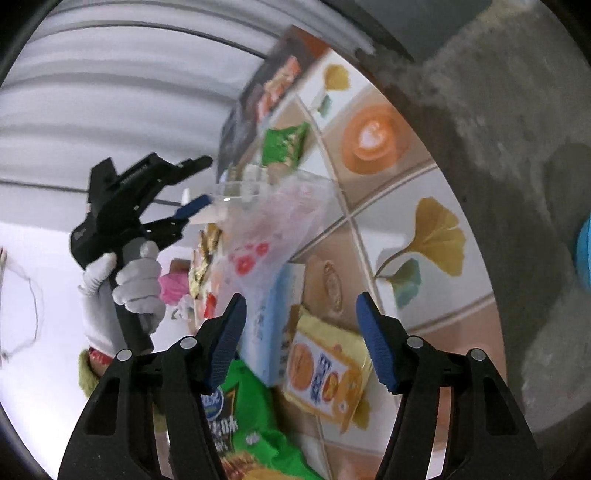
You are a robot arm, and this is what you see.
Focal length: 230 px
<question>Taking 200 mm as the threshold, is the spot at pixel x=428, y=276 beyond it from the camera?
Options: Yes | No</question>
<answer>No</answer>
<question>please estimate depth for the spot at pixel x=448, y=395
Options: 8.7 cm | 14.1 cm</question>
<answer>8.7 cm</answer>
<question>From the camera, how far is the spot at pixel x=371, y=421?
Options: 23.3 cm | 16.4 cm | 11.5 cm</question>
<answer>11.5 cm</answer>
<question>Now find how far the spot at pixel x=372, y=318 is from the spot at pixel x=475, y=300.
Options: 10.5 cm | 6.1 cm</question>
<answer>6.1 cm</answer>
